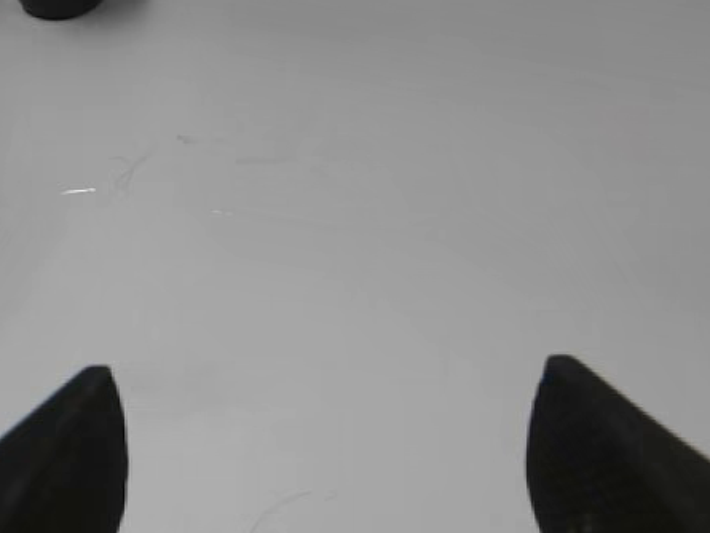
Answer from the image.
**From this vantage point, how far off is point column 174, row 438? (Unit: cm) Answer in JSON.**
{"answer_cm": 33.6}

**Of point column 583, row 251 and point column 59, row 379, which has the smaller depth? Answer in JSON.**
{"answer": "point column 59, row 379"}

**How far would I have to move to get from point column 138, row 29 to point column 659, row 375 in a straight line? (Unit: cm) Answer in JSON.**
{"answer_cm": 38.0}

**Which is farther out, point column 138, row 29 or point column 457, row 358? Answer in JSON.**
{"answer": "point column 138, row 29"}

**What is the depth value of point column 394, row 34? (Unit: cm) Answer in JSON.**
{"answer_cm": 51.8}

